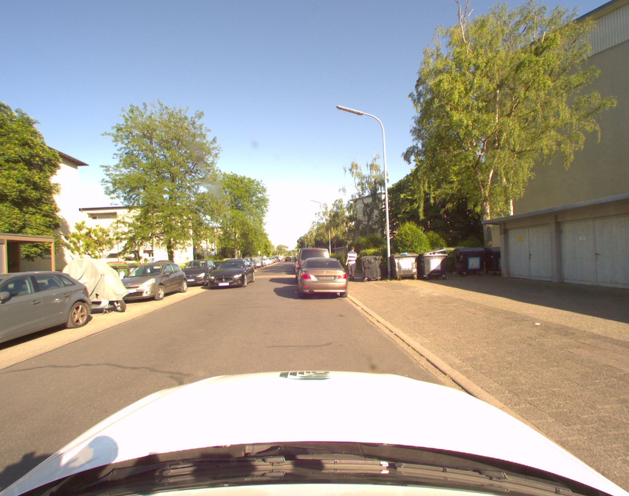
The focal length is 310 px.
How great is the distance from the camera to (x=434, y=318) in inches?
275

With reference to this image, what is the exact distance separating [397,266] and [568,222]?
21.7ft

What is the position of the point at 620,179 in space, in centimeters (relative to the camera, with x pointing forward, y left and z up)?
(2051, -1932, 431)

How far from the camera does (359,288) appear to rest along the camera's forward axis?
44.2ft

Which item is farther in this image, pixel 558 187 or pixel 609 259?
pixel 558 187

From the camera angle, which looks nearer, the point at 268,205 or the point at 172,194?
the point at 172,194

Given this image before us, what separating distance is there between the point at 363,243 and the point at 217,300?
2059cm

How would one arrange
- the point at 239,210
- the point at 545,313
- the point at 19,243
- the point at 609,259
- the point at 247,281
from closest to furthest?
the point at 545,313 → the point at 609,259 → the point at 247,281 → the point at 19,243 → the point at 239,210

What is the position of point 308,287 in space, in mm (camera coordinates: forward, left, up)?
(10363, 249, -1342)

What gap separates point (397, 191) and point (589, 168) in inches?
1581

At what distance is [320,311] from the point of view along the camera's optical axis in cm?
830

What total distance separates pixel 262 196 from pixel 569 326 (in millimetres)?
70461

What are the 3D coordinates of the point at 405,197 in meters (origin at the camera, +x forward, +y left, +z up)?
(49.31, -14.15, 7.83)

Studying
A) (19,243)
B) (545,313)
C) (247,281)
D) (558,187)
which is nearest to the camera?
(545,313)

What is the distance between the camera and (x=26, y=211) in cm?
2155

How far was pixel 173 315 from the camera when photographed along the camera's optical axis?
818 cm

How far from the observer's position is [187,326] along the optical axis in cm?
661

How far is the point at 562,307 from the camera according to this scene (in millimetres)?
7375

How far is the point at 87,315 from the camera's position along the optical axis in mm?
7415

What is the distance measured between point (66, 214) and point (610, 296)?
4251 centimetres

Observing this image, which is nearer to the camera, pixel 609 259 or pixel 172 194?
pixel 609 259

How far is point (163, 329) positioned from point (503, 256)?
14879mm

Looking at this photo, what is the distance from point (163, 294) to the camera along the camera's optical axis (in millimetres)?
11985
